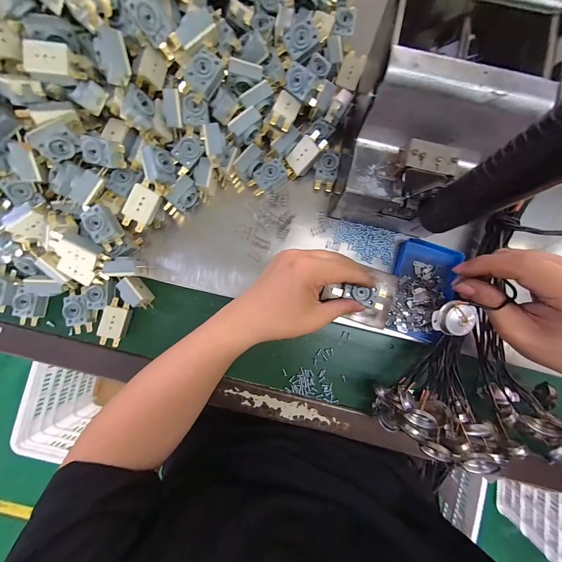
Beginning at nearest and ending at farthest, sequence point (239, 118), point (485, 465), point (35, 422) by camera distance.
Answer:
point (485, 465) < point (239, 118) < point (35, 422)

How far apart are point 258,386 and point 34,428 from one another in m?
1.01

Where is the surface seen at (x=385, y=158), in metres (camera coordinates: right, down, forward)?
(0.100, -0.118, 0.232)

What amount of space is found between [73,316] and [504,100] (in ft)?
1.55

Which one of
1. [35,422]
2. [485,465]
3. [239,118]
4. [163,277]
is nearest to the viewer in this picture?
[485,465]

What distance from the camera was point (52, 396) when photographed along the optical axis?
34.14 inches

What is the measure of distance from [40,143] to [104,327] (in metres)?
0.20

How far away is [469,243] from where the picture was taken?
12.31 inches

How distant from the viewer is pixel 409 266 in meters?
0.30

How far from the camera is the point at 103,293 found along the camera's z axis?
0.31m

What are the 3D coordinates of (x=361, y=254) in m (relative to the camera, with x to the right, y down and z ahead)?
(0.101, -0.033, 0.305)

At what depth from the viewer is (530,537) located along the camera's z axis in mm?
916

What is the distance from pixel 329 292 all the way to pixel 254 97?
0.24m

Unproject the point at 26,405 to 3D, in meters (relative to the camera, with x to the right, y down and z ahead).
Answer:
(-0.819, 0.402, 0.779)

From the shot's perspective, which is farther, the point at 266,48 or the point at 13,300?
the point at 13,300

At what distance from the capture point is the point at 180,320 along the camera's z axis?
320 millimetres

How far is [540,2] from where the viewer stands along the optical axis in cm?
17.7

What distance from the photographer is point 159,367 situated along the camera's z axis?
0.820ft

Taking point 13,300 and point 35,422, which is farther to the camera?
point 35,422

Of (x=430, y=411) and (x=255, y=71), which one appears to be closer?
(x=430, y=411)

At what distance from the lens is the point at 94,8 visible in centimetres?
22.1

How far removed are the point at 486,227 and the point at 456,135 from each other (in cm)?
14.4

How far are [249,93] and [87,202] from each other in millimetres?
216
